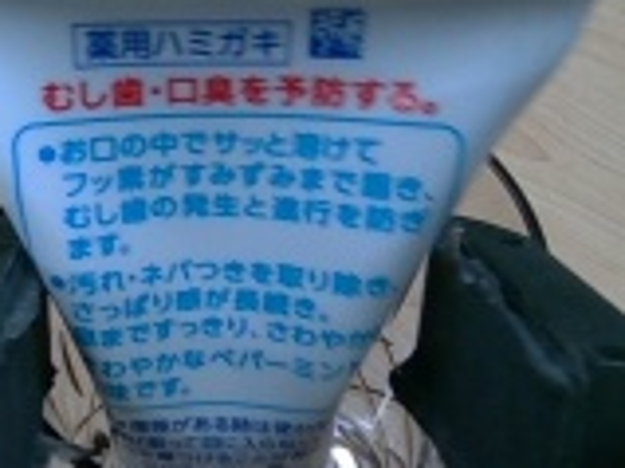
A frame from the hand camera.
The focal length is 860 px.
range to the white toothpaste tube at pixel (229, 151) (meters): 0.07
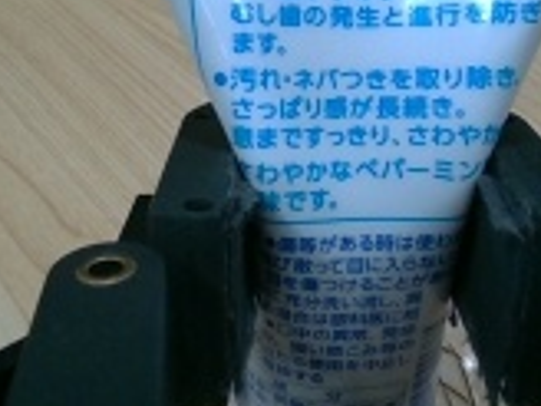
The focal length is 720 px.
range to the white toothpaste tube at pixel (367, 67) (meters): 0.08
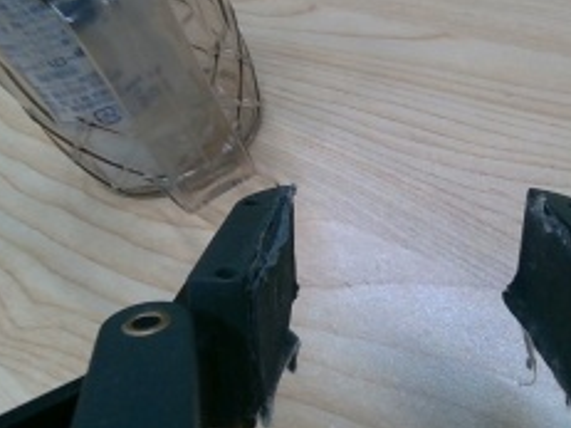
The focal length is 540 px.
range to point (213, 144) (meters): 0.17
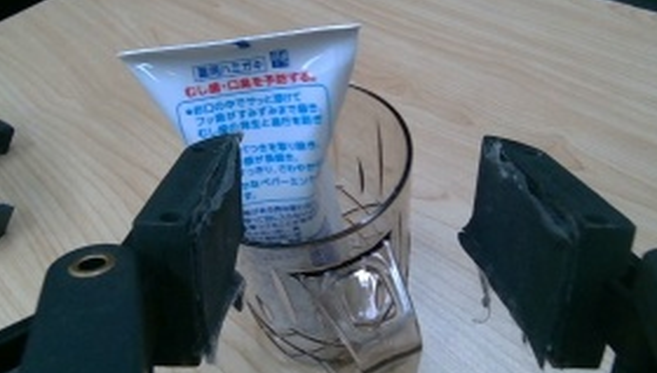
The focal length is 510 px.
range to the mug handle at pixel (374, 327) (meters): 0.15
